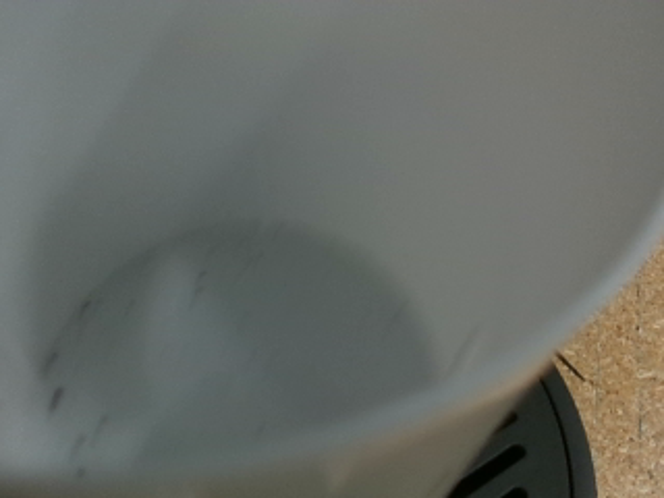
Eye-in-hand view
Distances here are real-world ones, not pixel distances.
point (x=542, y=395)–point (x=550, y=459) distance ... 1.4 centimetres.
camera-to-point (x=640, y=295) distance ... 19.3 centimetres.
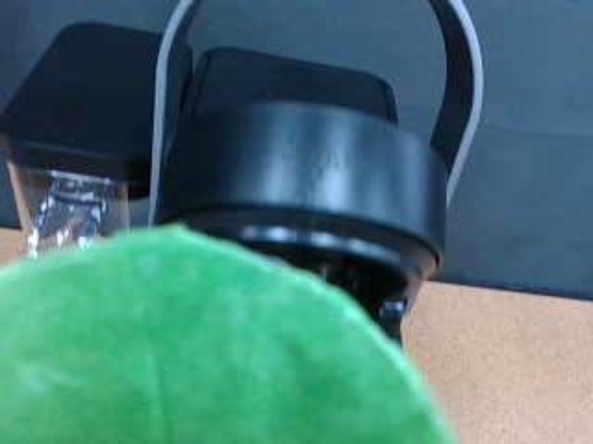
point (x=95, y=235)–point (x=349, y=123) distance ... 15.8 centimetres.
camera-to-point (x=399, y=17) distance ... 49.6 centimetres.
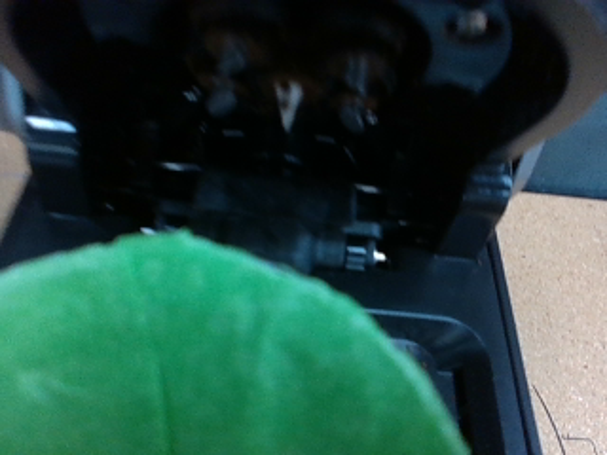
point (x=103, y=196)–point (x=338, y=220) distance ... 6.3 centimetres.
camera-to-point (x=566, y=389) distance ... 43.0 centimetres.
